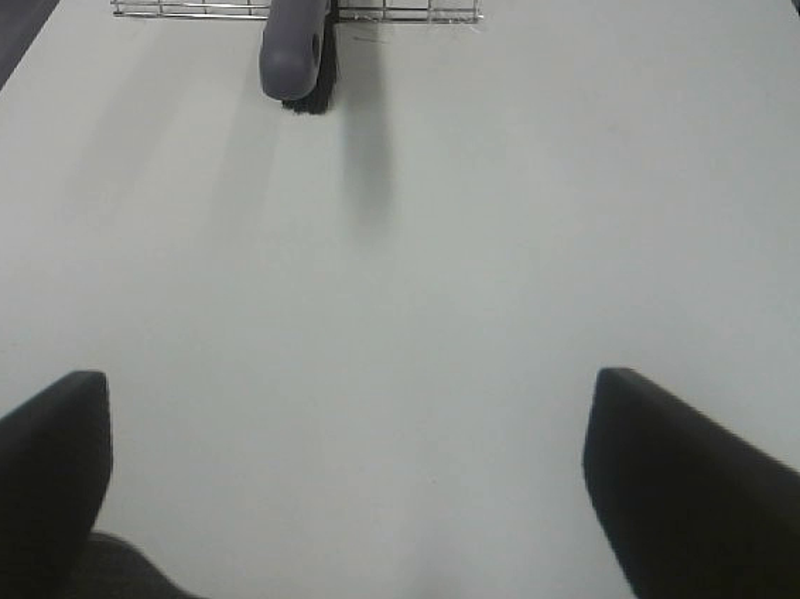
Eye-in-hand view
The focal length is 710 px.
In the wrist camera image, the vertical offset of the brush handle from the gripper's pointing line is 4.1 cm up.
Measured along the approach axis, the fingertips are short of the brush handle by 25.4 cm.
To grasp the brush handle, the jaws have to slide left.
